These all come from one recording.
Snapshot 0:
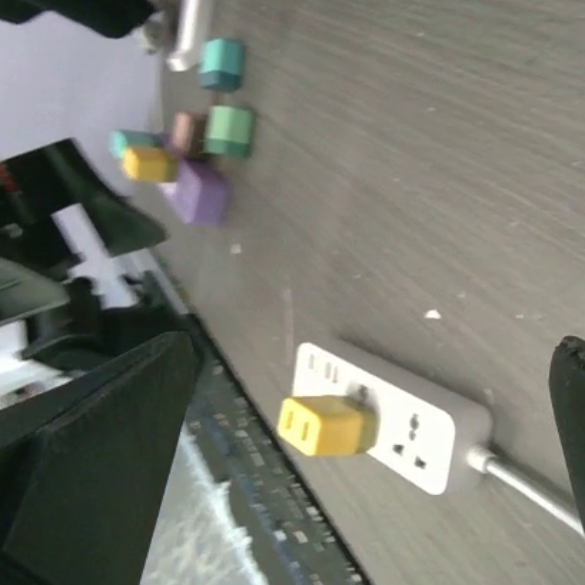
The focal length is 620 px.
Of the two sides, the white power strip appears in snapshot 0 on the right.
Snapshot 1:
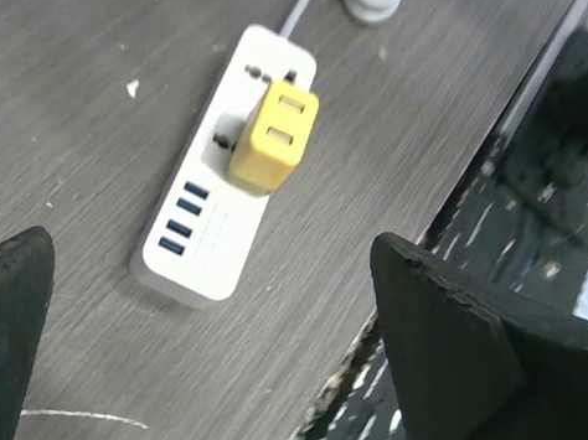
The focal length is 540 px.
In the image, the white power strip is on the left.
